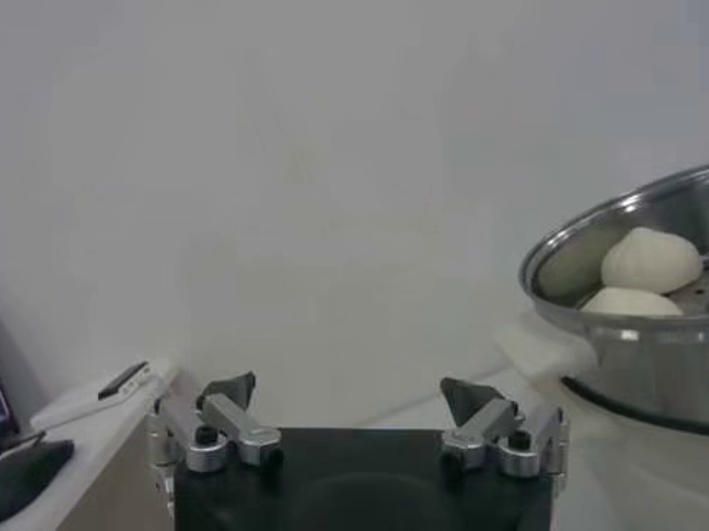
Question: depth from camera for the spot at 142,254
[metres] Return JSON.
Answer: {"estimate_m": 0.673}

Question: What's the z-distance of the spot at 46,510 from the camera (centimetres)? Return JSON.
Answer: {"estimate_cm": 41.4}

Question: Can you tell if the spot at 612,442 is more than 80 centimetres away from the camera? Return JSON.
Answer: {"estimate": false}

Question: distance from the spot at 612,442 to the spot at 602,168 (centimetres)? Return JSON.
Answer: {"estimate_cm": 40.1}

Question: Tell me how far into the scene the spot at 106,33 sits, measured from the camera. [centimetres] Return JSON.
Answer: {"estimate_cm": 60.7}

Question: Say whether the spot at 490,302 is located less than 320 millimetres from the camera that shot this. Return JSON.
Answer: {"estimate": false}

